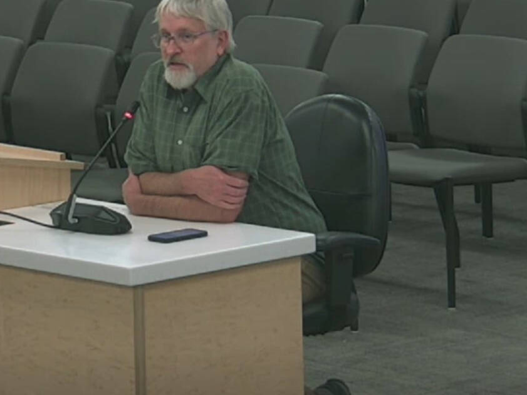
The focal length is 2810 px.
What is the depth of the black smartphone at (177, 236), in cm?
594.6
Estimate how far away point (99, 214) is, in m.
6.108
